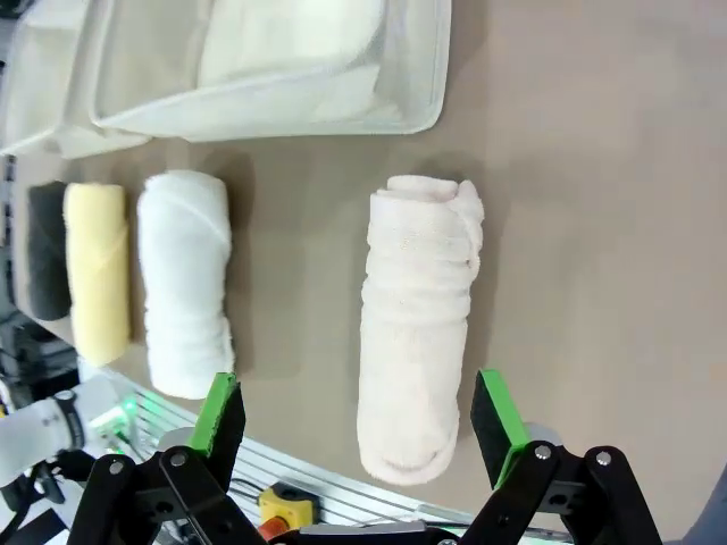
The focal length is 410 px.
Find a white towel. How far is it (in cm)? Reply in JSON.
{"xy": [425, 227], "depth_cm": 24.3}
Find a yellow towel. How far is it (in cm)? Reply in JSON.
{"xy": [94, 207], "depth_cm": 40.1}
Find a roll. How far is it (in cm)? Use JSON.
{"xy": [49, 294], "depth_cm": 48.7}
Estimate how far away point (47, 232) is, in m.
0.46
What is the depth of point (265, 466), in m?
0.61
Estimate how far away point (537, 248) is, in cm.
27.4
